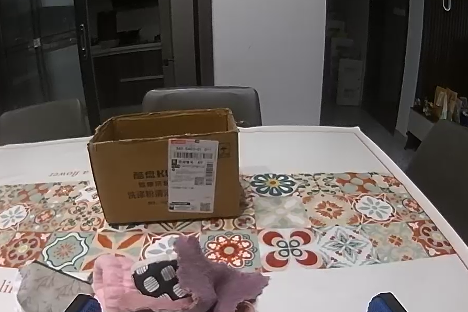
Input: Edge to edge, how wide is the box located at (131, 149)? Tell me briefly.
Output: Around 22.7 centimeters across.
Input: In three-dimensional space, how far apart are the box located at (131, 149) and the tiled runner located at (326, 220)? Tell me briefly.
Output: ~33.4 centimeters
